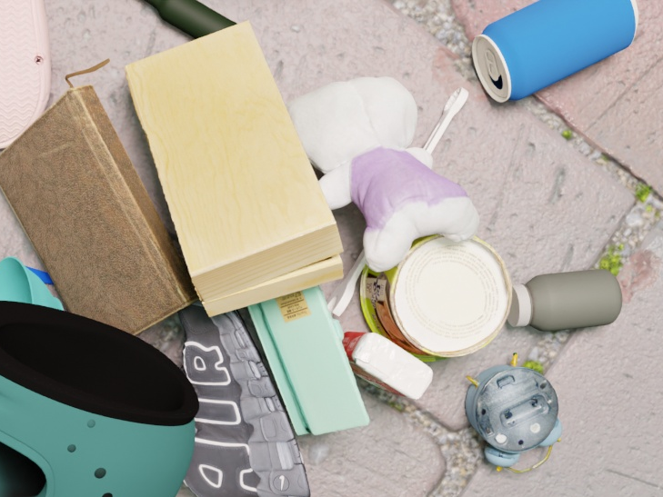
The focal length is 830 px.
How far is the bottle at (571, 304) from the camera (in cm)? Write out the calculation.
Opposite edges: (510, 306), (622, 295)
True span ≈ 11.6 cm
Span in the image = √((622 - 510)² + (306 - 295)²) = 113 px
Depth = focal length × true span / span in the image = 830 × 11.6 / 113 = 85.2 cm
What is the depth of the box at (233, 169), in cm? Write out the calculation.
Opposite edges: (196, 38), (282, 296)
True span ≈ 23.9 cm
Span in the image = √((282 - 196)² + (296 - 38)²) = 272 px
Depth = focal length × true span / span in the image = 830 × 23.9 / 272 = 72.9 cm
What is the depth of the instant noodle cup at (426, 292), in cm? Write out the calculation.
Opposite edges: (359, 298), (511, 298)
True span ≈ 15.0 cm
Span in the image = 511 - 359 = 152 px
Depth = focal length × true span / span in the image = 830 × 15.0 / 152 = 81.9 cm
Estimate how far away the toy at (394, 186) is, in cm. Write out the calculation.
Opposite edges: (306, 93), (401, 261)
True span ≈ 17.9 cm
Span in the image = √((401 - 306)² + (261 - 93)²) = 193 px
Depth = focal length × true span / span in the image = 830 × 17.9 / 193 = 77.0 cm
